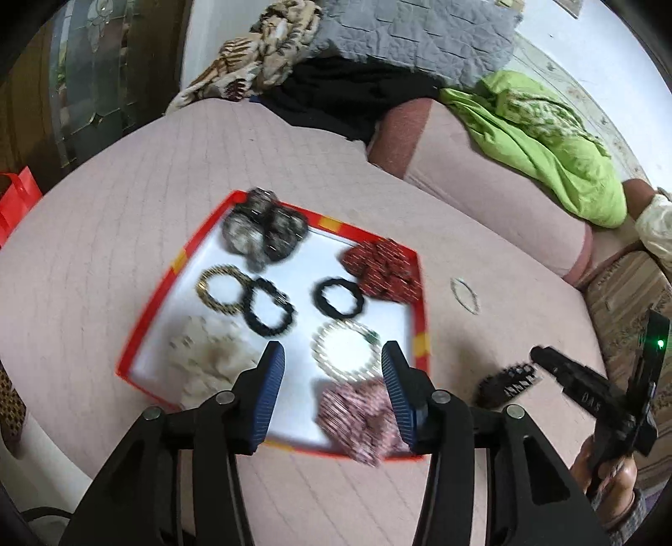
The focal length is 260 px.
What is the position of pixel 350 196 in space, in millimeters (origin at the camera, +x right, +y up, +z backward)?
(28, 146, -430)

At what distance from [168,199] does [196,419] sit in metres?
0.345

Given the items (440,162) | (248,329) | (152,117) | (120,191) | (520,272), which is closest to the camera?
(248,329)

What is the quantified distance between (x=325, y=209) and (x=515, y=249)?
520 mm

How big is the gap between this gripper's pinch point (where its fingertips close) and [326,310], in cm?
13.0

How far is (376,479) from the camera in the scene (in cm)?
17.6

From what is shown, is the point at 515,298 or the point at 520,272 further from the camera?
the point at 520,272

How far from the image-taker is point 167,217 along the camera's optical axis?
0.281m

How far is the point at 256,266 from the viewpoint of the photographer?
0.856 feet

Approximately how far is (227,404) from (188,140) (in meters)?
0.538

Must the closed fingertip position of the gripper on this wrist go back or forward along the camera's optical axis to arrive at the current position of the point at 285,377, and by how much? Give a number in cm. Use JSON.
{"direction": "forward", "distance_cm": 7.8}

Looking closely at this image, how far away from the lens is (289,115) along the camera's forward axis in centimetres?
54.0

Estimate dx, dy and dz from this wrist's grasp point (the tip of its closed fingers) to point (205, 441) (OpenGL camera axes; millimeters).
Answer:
(-37, -11, 73)

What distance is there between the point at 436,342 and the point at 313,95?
0.617 meters

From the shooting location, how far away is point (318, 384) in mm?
214

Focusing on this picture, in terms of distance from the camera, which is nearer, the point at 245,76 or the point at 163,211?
the point at 163,211

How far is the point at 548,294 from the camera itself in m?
0.481

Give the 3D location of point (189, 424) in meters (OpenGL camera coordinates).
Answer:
(-0.049, -0.049, -0.068)

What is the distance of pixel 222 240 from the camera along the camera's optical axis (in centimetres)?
27.8

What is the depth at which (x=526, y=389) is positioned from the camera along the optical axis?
244mm

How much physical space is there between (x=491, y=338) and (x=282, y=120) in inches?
24.89

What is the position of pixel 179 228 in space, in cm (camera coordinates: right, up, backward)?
(-19.3, 6.6, -27.7)

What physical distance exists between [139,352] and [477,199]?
0.707 metres

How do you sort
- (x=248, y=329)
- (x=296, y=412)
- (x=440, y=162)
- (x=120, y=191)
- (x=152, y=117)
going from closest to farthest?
(x=296, y=412) → (x=248, y=329) → (x=120, y=191) → (x=440, y=162) → (x=152, y=117)

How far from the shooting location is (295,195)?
38.5cm

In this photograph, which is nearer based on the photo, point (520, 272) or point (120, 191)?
point (120, 191)

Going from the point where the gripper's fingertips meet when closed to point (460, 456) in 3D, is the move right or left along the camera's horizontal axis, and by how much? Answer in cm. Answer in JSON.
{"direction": "right", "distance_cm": 3.2}
